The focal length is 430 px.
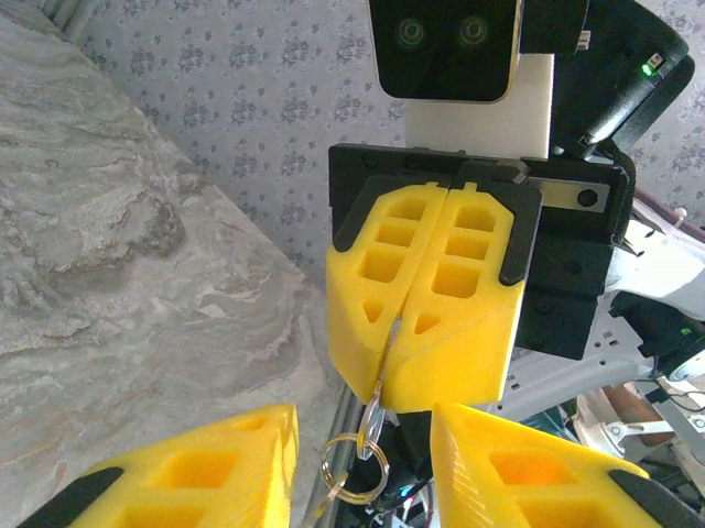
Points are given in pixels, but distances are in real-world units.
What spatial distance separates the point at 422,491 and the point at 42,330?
0.485 metres

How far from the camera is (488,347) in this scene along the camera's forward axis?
9.9 centimetres

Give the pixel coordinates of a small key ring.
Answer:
(355, 469)

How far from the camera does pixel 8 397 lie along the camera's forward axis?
29.9 centimetres

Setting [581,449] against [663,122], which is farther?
[663,122]

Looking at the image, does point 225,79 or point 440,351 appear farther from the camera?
point 225,79

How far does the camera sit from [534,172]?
14.6cm

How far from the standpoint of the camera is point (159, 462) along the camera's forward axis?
0.217ft

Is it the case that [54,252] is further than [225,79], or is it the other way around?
[225,79]

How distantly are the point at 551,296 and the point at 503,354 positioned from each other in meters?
0.060

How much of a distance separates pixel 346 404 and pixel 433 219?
0.508 metres

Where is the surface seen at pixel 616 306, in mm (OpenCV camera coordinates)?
(262, 42, 435)

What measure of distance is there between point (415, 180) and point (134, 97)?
2.496 feet

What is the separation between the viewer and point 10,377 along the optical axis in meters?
0.307

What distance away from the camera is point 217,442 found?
0.237ft

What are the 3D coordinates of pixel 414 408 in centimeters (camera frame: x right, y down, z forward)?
(1.3, 3.2, 9.7)

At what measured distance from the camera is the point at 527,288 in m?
0.154

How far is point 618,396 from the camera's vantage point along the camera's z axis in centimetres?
133.3
